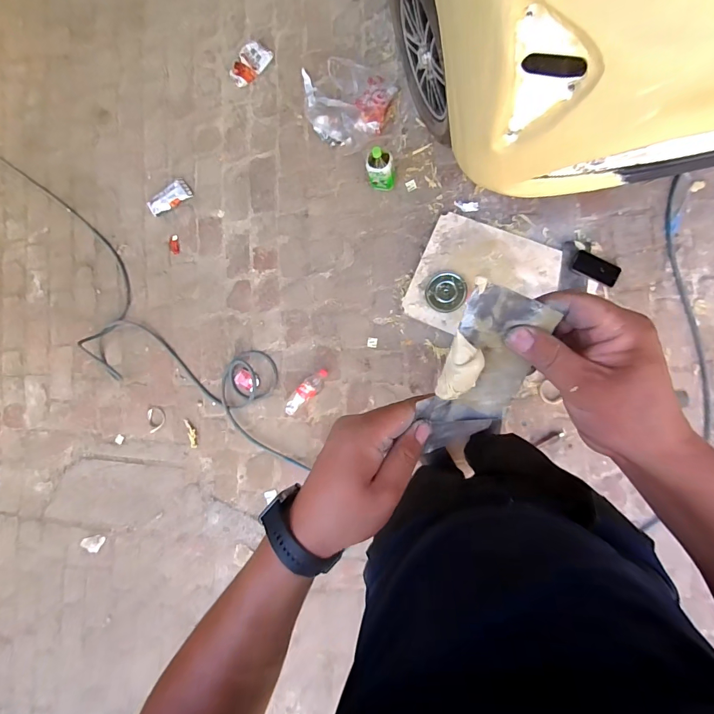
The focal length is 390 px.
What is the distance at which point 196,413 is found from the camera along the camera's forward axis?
61.69 inches

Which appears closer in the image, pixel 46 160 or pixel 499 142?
pixel 499 142

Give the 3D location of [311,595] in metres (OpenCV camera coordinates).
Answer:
(-0.167, 0.887, 1.430)

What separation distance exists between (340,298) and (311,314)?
0.414ft

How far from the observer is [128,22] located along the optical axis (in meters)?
1.65

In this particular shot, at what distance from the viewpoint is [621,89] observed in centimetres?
75.0

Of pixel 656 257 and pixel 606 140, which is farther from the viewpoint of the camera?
pixel 656 257

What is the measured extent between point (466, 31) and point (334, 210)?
0.78 metres

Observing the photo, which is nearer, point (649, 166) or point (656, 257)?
point (649, 166)

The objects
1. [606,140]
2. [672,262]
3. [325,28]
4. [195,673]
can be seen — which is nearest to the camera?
[195,673]

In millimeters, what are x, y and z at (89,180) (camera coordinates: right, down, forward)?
(-1112, -734, 1604)

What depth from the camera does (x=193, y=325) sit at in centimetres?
159.0

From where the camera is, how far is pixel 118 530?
62.29 inches

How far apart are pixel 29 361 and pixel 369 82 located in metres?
1.75

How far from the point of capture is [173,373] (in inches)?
62.24

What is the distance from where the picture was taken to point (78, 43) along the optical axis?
164.2cm

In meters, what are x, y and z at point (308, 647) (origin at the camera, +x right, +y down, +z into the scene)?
(-0.173, 1.026, 1.361)

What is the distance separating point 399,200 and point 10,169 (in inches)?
68.27

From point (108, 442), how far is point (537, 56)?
1.89m

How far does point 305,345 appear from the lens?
150.8 cm

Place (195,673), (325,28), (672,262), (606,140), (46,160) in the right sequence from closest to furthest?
(195,673) → (606,140) → (672,262) → (325,28) → (46,160)

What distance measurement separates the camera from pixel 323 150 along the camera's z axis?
148.5cm

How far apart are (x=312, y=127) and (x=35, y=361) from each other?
1.50 meters
